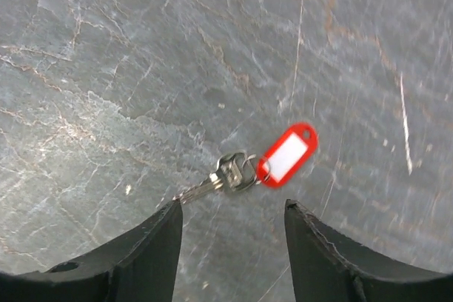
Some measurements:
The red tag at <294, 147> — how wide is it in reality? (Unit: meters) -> The red tag at <294, 147> is approximately 0.022 m in width.
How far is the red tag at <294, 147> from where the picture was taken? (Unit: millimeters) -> Along the camera's viewing axis, the red tag at <294, 147> is 202 mm out.
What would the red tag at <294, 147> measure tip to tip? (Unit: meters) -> Based on the photo, the length of the red tag at <294, 147> is estimated at 0.049 m.
